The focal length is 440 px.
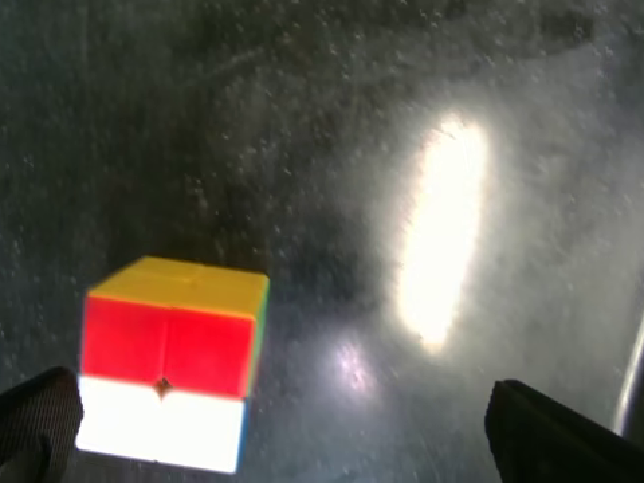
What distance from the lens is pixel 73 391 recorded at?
0.089m

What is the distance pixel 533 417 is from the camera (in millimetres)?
85

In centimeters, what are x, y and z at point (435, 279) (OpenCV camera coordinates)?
(4.5, 1.5, 18.1)

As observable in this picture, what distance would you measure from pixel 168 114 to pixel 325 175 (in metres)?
0.065

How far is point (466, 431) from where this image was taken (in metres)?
0.192

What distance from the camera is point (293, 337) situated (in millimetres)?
182

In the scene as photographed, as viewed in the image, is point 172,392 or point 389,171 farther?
point 389,171

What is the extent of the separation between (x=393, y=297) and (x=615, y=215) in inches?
3.63

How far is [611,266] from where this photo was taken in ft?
0.604

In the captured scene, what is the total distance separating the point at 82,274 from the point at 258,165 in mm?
85

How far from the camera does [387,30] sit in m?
0.166

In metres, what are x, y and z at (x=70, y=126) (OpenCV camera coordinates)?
(-0.099, -0.045, 0.165)

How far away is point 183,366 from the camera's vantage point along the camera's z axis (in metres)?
0.128

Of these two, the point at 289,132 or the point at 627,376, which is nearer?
the point at 289,132

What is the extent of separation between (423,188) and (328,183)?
37mm

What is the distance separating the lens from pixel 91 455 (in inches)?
7.29

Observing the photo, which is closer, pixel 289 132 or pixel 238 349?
pixel 238 349

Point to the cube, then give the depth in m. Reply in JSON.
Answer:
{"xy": [173, 362], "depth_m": 0.127}
